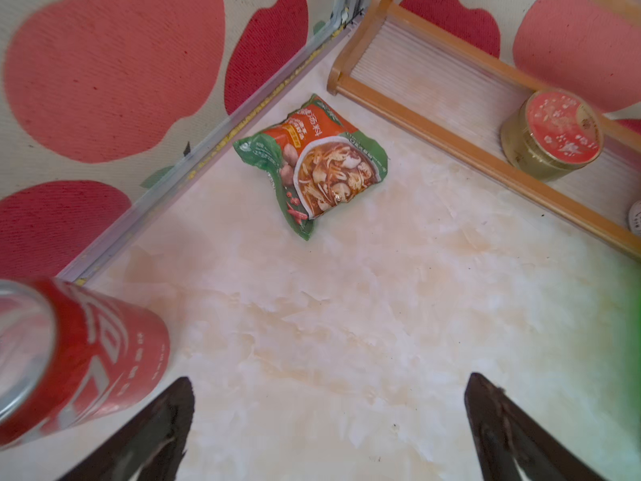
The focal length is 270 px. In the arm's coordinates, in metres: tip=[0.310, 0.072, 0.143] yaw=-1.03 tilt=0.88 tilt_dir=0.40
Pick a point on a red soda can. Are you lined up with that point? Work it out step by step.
Red soda can: pixel (56, 354)
Going straight down, the gripper lands at: (298, 372)
Gap right in the picture ≈ -0.102 m
Gap up in the picture ≈ 0.010 m
Picture right, in the arm's axes = (cos(yaw), sin(yaw)) = (cos(-1.03), sin(-1.03)) = (0.515, -0.857)
Picture up, in the arm's axes = (-sin(yaw), cos(yaw)) = (0.857, 0.515)
Move = gap right · picture right + gap up · picture up = -0.102 · (0.515, -0.857) + 0.010 · (0.857, 0.515) = (-0.044, 0.093) m
Goal = tip + move = (0.310, 0.072) + (-0.044, 0.093) = (0.266, 0.165) m
Distance to move = √((-0.044)² + 0.093²) = 0.103 m
Lined up (within 0.02 m)? 0.103 ≥ 0.02, so no
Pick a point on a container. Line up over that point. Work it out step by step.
Container: pixel (551, 134)
Going straight down, the gripper lands at: (298, 372)
Gap right in the picture ≈ 0.274 m
Gap up in the picture ≈ 0.229 m
Picture right, in the arm's axes = (cos(yaw), sin(yaw)) = (cos(-1.03), sin(-1.03)) = (0.515, -0.857)
Picture up, in the arm's axes = (-sin(yaw), cos(yaw)) = (0.857, 0.515)
Move = gap right · picture right + gap up · picture up = 0.274 · (0.515, -0.857) + 0.229 · (0.857, 0.515) = (0.337, -0.117) m
Goal = tip + move = (0.310, 0.072) + (0.337, -0.117) = (0.647, -0.045) m
Distance to move = √(0.337² + (-0.117)²) = 0.357 m
Lined up to begin with (within 0.02 m)? 0.357 ≥ 0.02, so no
